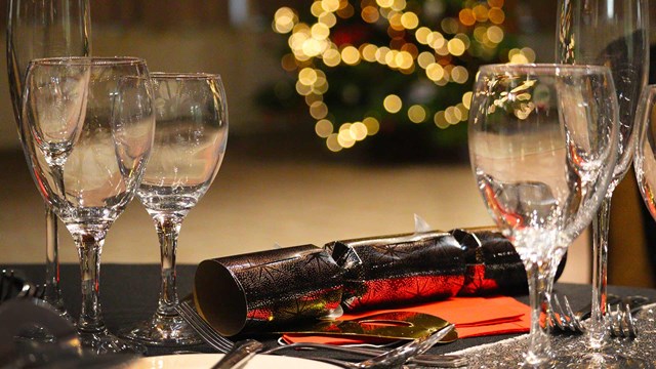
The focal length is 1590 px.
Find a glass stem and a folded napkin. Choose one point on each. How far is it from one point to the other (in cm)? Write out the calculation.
Glass stem: pixel (599, 275), depth ~ 101.4 cm
Folded napkin: pixel (453, 313), depth ~ 105.8 cm
Difference across the image ~ 9.3 cm
Depth difference = 105.8 - 101.4 = 4.4 cm
Total distance = sqrt(difference across the image**2 + depth difference**2) = sqrt(9.3**2 + 4.4**2) = 10.3 cm
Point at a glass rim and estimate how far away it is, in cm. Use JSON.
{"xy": [543, 68], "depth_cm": 83.8}
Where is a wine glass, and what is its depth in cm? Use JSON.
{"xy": [88, 158], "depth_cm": 95.1}
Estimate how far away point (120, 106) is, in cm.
94.8
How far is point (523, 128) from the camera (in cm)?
83.4
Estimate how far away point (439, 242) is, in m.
1.101
